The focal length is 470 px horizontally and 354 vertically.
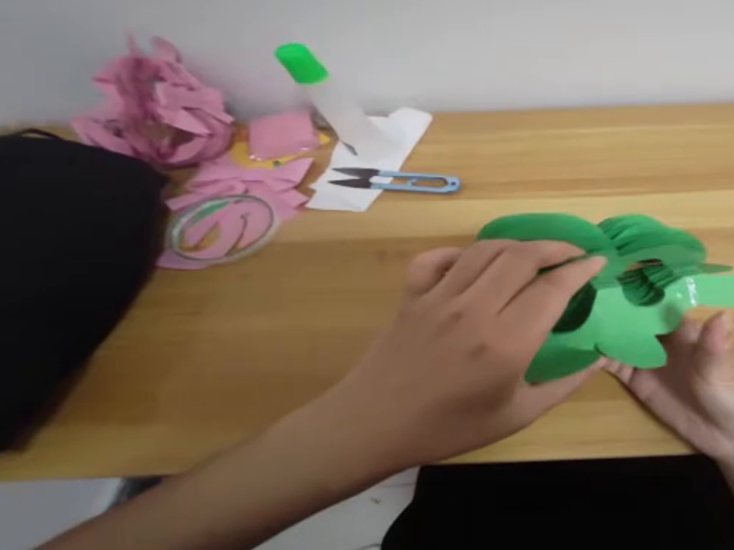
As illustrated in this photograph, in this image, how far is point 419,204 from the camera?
412 millimetres

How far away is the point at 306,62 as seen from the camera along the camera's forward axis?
35.4cm

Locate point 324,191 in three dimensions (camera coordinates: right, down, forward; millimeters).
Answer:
(-35, -96, 452)

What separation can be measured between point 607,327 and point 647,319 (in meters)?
0.025

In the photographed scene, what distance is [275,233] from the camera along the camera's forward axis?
0.446 m

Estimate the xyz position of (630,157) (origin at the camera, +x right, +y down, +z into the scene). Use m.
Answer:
(0.216, -0.136, 0.357)

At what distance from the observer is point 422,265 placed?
0.692 feet

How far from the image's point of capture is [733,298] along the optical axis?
22.2 centimetres

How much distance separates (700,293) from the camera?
0.227m

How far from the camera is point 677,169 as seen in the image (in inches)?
13.06

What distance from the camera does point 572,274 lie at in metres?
0.188

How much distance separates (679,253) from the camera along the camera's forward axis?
0.722 feet

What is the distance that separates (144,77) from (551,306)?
0.414 metres

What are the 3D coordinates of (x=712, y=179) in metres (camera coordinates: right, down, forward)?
(0.272, -0.102, 0.313)
